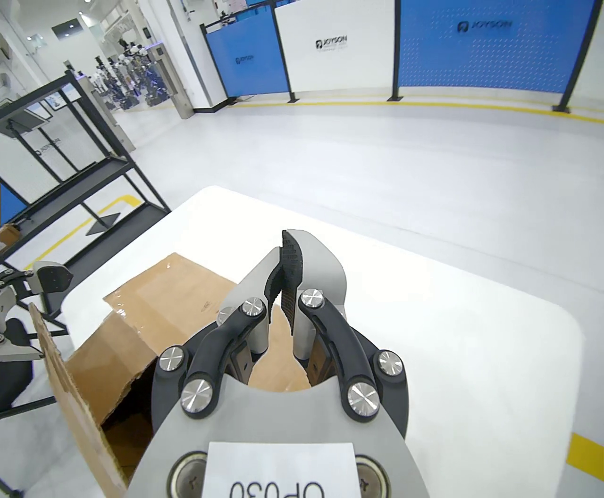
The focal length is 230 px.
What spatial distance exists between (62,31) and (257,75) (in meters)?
3.519

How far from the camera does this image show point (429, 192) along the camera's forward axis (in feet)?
4.443

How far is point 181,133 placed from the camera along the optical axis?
332.4 cm

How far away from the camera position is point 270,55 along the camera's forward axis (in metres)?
2.806

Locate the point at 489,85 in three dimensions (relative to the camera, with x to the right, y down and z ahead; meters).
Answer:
(1.845, -1.460, 1.762)

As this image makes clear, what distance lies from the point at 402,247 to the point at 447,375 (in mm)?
949

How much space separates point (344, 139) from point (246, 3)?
8.638 feet

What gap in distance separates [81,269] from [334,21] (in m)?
3.071

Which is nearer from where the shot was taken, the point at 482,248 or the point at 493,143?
the point at 482,248

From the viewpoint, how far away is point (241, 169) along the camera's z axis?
2134 millimetres

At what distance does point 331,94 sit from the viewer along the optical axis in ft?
9.065

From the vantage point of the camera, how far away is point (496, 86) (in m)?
1.736

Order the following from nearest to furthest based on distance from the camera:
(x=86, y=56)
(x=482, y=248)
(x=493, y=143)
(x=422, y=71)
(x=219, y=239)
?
(x=219, y=239), (x=482, y=248), (x=493, y=143), (x=422, y=71), (x=86, y=56)

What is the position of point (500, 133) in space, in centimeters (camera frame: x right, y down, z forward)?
(168.1, -89.0, 155.3)

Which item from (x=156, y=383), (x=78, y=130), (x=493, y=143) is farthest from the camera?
(x=78, y=130)

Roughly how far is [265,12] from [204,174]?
2162 mm

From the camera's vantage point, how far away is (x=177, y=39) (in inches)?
121.43

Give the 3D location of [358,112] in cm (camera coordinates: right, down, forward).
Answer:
(79.7, -144.5, 232.6)

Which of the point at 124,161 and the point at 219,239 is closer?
the point at 219,239

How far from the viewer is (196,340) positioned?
0.267 feet

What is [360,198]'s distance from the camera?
1.481m

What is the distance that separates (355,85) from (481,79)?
4.061 ft

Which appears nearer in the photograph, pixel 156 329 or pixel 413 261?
pixel 156 329
